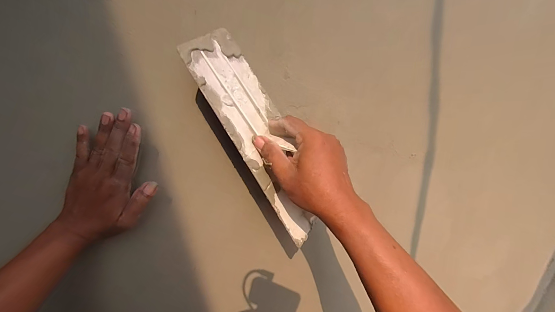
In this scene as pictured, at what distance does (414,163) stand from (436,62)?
0.543 feet

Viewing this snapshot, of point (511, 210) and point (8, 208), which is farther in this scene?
point (511, 210)

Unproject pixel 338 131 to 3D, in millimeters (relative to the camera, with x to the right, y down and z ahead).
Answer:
(97, -39, 419)

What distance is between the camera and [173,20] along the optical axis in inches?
12.80

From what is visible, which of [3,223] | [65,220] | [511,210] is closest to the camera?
[65,220]

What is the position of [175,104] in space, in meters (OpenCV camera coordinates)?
(-0.142, -0.072, 0.367)

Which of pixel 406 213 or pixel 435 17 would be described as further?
pixel 406 213

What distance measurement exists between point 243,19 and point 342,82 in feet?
0.55

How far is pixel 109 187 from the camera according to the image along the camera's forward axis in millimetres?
352

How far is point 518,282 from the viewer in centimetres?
63.2

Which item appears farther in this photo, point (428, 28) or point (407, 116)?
point (407, 116)

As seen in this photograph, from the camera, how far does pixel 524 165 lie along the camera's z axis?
501mm

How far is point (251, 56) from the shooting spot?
357mm

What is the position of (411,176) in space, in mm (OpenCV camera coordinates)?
(236, 35, 468)

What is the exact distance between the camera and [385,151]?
1.448ft

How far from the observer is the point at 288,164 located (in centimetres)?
31.2

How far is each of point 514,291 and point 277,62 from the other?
779 millimetres

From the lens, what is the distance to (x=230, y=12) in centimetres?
34.2

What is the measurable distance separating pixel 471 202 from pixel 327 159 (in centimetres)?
40.2

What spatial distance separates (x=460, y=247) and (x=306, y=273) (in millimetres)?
340

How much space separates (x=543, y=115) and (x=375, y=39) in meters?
0.35

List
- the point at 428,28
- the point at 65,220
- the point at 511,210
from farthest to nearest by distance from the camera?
the point at 511,210
the point at 428,28
the point at 65,220

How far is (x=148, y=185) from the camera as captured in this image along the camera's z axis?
35.5cm
